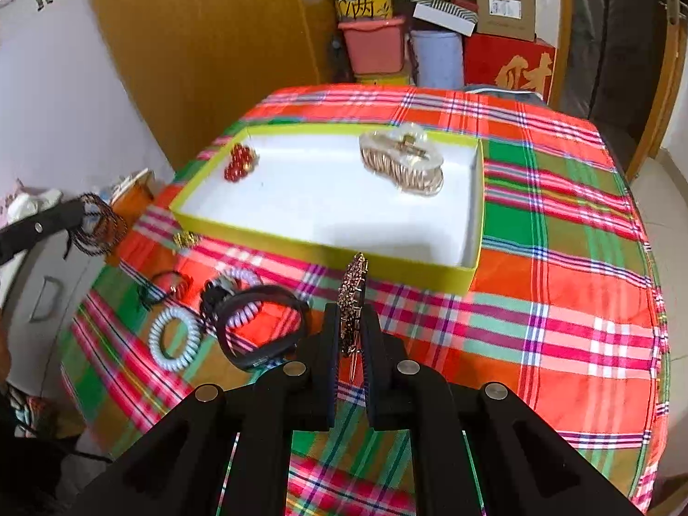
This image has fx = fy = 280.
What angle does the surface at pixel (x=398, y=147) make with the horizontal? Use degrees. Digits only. 7
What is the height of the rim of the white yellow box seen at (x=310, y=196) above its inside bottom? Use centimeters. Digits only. 3
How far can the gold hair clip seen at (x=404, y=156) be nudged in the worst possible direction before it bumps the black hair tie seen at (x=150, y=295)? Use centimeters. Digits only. 19
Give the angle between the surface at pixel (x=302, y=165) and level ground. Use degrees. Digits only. 1
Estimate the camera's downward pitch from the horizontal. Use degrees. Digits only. 54
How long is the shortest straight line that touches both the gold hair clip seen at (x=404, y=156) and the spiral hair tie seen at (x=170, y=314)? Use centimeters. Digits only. 20
